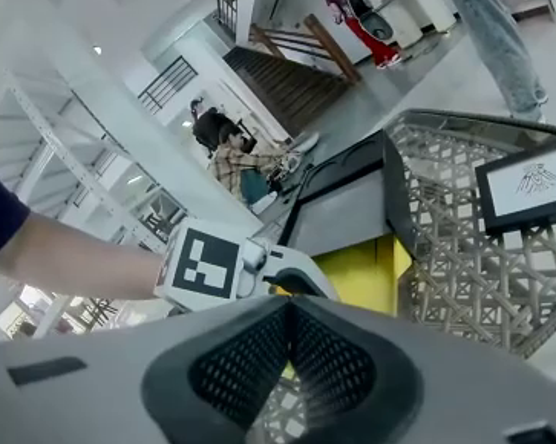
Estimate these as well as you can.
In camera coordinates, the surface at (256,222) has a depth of 159cm.
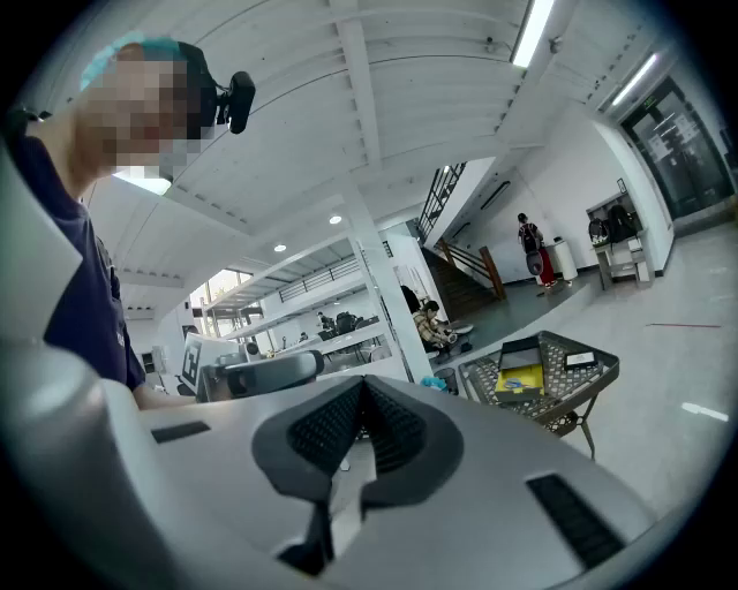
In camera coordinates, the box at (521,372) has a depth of 59cm.
